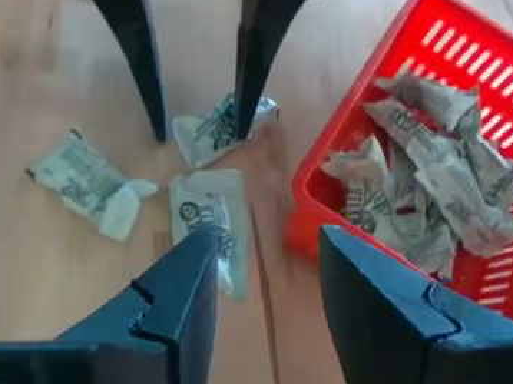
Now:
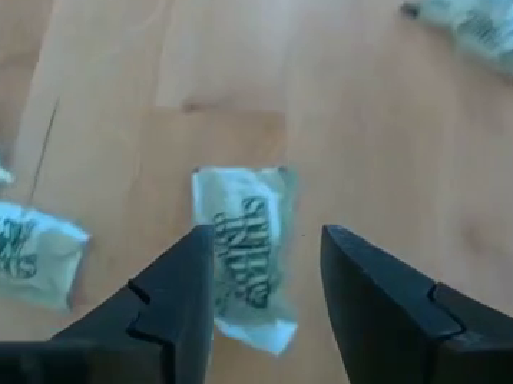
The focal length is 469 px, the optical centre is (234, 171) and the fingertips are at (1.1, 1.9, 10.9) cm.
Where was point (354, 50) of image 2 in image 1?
out of view
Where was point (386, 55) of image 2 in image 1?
[7, 211]
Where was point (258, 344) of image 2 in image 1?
out of view
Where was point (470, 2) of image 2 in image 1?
[70, 170]
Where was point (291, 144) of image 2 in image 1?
out of view
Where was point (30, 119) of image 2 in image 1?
out of view
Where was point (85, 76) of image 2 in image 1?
out of view
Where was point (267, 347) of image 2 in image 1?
out of view
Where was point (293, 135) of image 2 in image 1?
out of view
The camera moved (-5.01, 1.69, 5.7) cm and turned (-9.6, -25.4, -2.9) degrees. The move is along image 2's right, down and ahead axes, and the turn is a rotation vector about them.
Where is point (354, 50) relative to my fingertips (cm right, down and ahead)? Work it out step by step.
Match in image 1: out of view, so can't triangulate
Estimated depth ≈ 14.9 cm
Right of the camera = (x - centre x) * depth / focal length = (354 - 234) * 14.9 / 469 = 3.8 cm
Down from the camera = (y - centre y) * depth / focal length = (50 - 171) * 14.9 / 469 = -3.8 cm
From the fingertips = (right, down, depth) - fingertips = (3.8, -3.8, 14.9) - (1.1, 1.9, 10.9) = (2.7, -5.7, 4.0) cm
Would closing now pinch that exact spot? no
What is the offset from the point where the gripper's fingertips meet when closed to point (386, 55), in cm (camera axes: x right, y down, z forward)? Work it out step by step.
Match in image 1: (7, 211)
Lens distortion: small
Corrected for the turn = (7, 211) rotated by (9.6, 25.4, 2.9) degrees = (231, 126)
Shift in x = 231 - 386 = -155 px
Pixels from centre = 231 - 234 = -3 px
Depth = (focal length * move right - pixels from centre * move ahead) / shift = (469 * (-5.01) - (-3) * 5.7) / (-155) = (-2349.69 - (-17.1)) / (-155) = -2332.59 / (-155) = 15.0 cm
Right of the camera = (x - centre x) * depth / focal length = (386 - 234) * 15.0 / 469 = 4.9 cm
Down from the camera = (y - centre y) * depth / focal length = (55 - 171) * 15.0 / 469 = -3.7 cm
From the fingertips = (right, down, depth) - fingertips = (4.9, -3.7, 15.0) - (1.1, 1.9, 10.9) = (3.8, -5.6, 4.1) cm
Would closing now pinch that exact spot? no
